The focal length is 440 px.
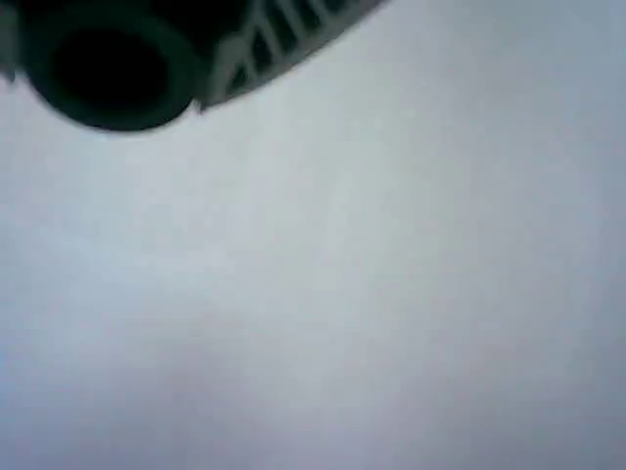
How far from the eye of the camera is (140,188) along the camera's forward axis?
19.6cm

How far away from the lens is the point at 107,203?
0.200m

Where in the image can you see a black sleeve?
[109, 70]

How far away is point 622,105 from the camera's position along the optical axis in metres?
0.173

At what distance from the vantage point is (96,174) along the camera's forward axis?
19.5 cm

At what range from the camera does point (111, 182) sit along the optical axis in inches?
7.71

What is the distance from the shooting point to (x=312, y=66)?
0.569 feet
